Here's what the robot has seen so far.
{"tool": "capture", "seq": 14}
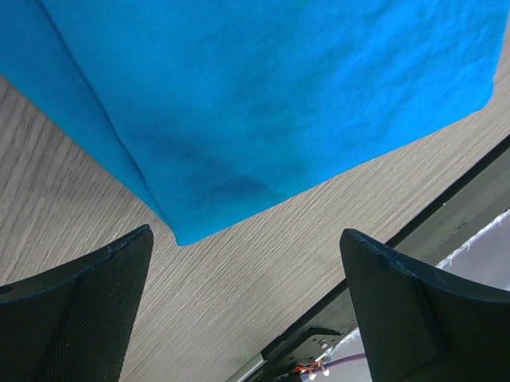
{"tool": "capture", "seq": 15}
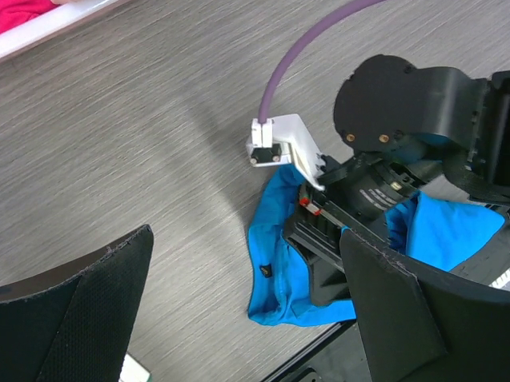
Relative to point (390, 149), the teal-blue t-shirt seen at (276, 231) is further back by 9 inches.
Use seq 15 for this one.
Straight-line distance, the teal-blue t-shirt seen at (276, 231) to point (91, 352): 13 inches.
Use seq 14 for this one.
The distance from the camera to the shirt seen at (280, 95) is 5 inches.
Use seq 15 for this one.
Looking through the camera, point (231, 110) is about 15 inches away.
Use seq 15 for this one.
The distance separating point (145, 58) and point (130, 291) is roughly 12 inches.
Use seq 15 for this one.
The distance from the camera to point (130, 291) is 5 inches.
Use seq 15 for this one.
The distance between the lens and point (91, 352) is 4 inches.
